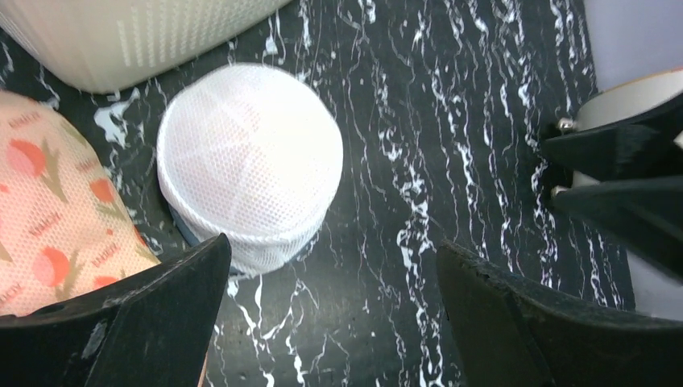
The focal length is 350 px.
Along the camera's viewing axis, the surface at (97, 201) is 0.280 meters out.
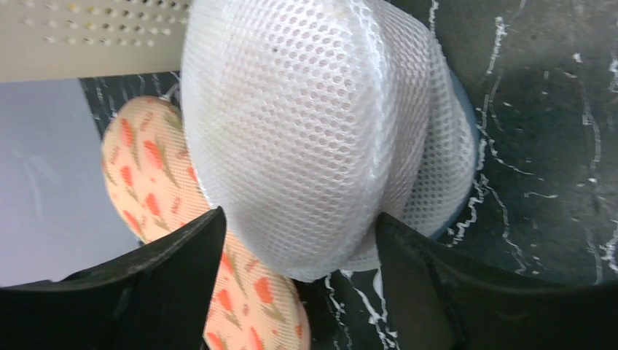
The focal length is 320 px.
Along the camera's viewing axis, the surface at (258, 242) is 0.160 meters out.
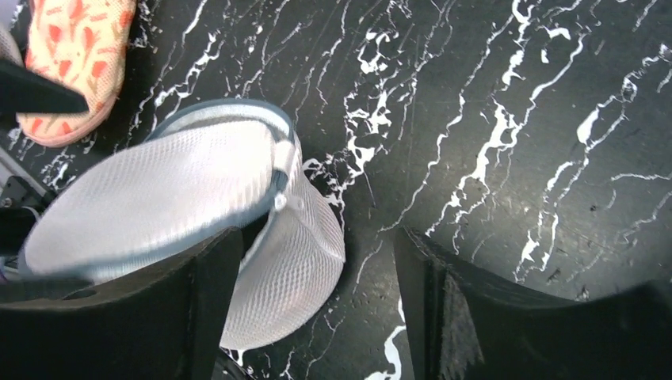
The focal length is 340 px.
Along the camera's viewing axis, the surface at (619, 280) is 0.238 meters out.
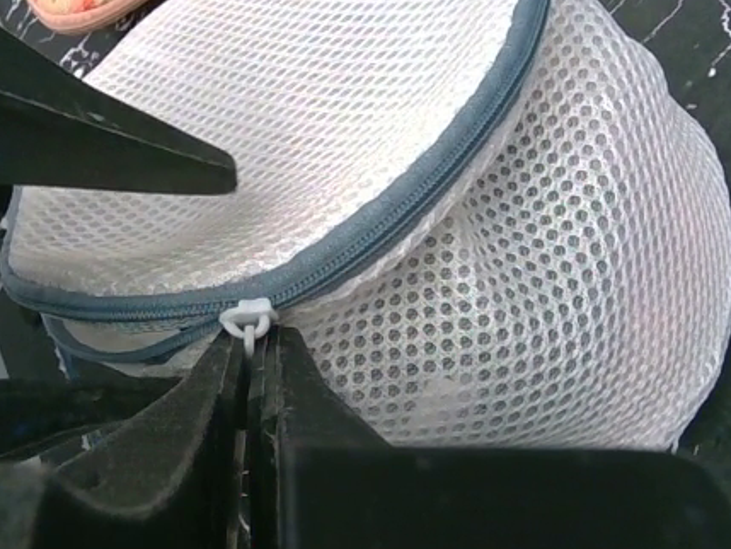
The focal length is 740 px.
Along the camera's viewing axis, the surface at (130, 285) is 0.145 meters out.
